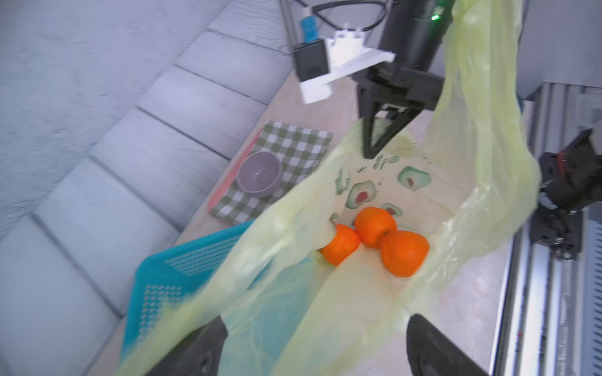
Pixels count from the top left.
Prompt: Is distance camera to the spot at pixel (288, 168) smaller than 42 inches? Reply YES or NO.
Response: YES.

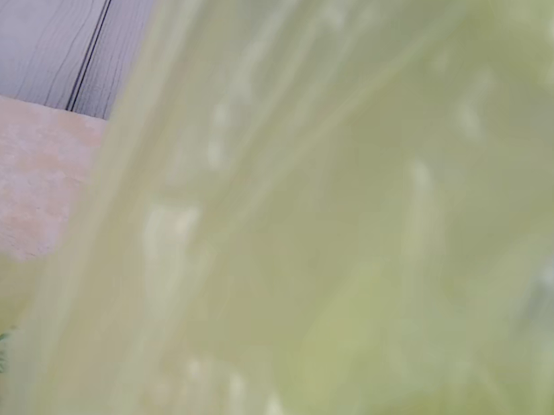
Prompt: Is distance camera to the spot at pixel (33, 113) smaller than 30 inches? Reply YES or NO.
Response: YES.

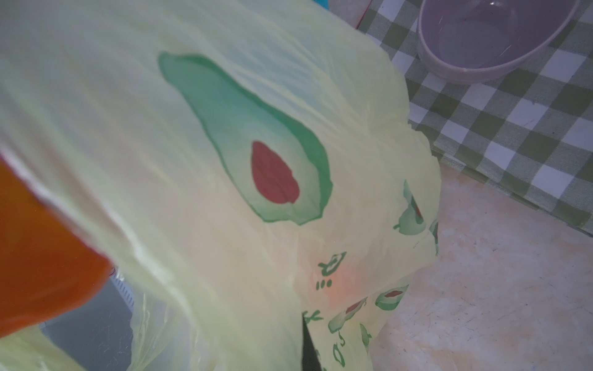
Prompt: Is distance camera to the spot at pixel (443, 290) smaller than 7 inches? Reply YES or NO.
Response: NO.

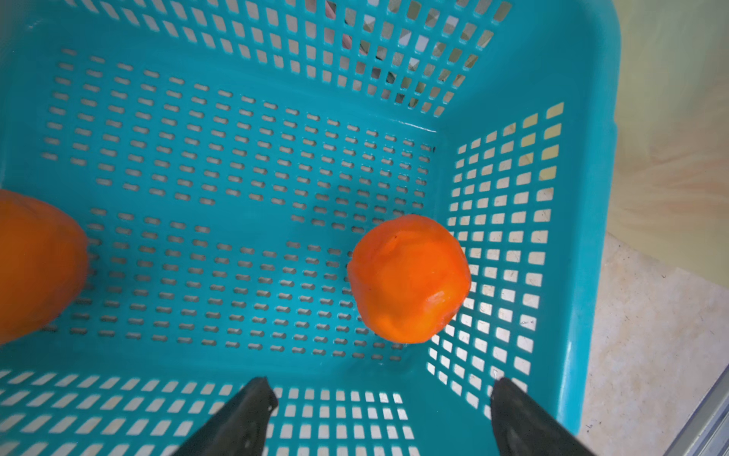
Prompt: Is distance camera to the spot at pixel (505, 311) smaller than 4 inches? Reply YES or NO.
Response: NO.

